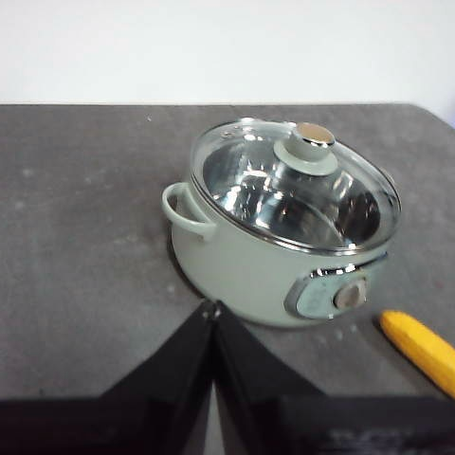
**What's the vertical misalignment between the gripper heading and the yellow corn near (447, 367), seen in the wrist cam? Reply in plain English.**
In the end effector frame, the vertical misalignment between the approach axis and the yellow corn near (447, 367) is 22.2 centimetres down.

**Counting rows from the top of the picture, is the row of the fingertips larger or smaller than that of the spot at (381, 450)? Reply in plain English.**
The row number is smaller for the fingertips.

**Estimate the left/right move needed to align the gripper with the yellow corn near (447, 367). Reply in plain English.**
The lateral offset of the yellow corn near (447, 367) from the gripper fingertips is 24.6 centimetres to the right.

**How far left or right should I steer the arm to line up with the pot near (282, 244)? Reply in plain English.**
The off-center distance of the pot near (282, 244) from the gripper centerline is 6.3 centimetres to the right.

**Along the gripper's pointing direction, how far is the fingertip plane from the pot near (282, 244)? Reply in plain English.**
Depth-wise, along the approach, the pot near (282, 244) lies in front of the fingers by 24.2 centimetres.

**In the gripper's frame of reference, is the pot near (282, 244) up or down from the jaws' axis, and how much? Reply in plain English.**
For the arm to point straight at the pot near (282, 244), its up/down shift in the gripper's frame is 7.7 centimetres down.

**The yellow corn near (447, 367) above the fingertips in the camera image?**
No.

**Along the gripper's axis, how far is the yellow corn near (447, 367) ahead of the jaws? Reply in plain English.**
Along the gripper's pointing direction, the yellow corn near (447, 367) lies ahead of the fingertips by 25.6 centimetres.

